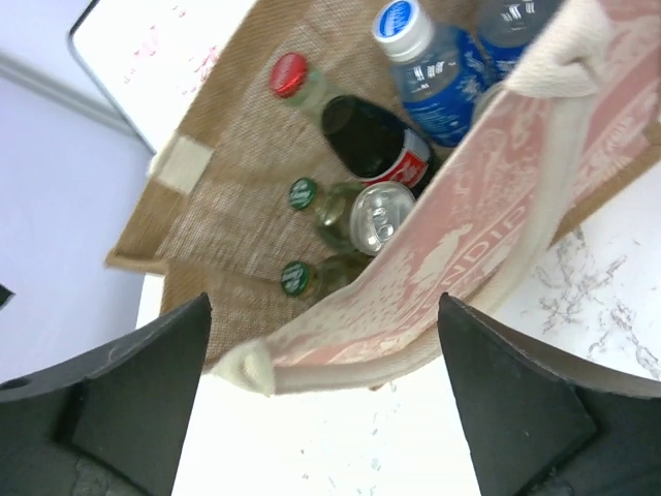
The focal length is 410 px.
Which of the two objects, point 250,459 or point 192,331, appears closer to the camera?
point 192,331

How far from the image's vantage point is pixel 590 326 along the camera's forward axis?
0.318 m

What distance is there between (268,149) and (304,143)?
3.4cm

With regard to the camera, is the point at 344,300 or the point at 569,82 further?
the point at 344,300

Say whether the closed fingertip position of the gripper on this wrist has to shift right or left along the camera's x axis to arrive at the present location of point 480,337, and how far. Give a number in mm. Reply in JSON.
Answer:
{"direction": "right", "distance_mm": 43}

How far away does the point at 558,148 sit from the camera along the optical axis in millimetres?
165

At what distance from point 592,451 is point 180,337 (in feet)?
0.334

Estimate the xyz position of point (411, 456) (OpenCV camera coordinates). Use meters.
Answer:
(0.078, 0.195, 0.377)

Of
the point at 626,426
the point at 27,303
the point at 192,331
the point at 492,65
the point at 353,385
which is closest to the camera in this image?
the point at 626,426

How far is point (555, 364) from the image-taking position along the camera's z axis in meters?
0.084

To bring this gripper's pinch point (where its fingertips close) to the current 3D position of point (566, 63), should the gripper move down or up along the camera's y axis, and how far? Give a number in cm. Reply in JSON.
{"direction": "up", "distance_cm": 8.2}

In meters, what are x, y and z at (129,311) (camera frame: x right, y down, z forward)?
(-0.385, 0.121, 0.777)

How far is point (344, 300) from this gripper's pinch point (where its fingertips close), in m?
0.036

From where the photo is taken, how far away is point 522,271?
23.6cm

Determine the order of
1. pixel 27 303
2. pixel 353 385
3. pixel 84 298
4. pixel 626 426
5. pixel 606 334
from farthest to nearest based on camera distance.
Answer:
1. pixel 84 298
2. pixel 27 303
3. pixel 606 334
4. pixel 353 385
5. pixel 626 426

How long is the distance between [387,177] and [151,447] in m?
0.241

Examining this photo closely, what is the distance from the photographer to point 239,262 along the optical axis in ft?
1.164

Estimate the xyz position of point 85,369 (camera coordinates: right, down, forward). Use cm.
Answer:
(-5.0, 2.5, 8.3)

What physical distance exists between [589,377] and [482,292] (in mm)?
191

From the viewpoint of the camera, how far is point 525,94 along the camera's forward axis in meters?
0.139

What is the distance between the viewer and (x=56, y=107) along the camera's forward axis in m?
0.708

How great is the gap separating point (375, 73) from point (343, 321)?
0.202 m

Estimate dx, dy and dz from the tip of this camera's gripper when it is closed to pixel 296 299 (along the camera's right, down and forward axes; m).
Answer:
(-0.021, 0.016, 0.146)

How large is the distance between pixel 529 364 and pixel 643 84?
23.5cm

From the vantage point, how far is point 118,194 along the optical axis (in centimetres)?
78.3

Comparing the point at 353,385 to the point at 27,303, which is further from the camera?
the point at 27,303

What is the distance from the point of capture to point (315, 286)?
29.3 cm
